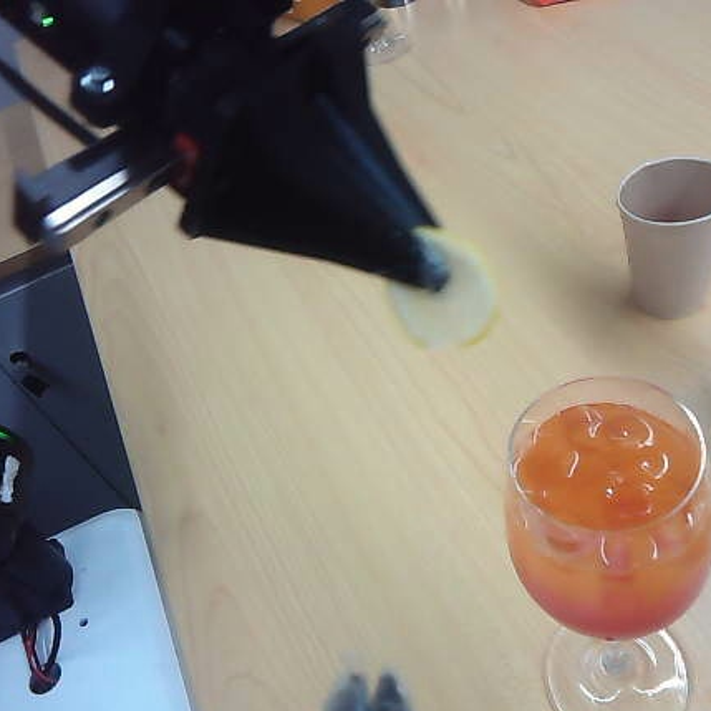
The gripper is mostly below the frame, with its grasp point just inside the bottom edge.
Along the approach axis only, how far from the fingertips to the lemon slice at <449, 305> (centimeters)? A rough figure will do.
Roughly 17 centimeters.
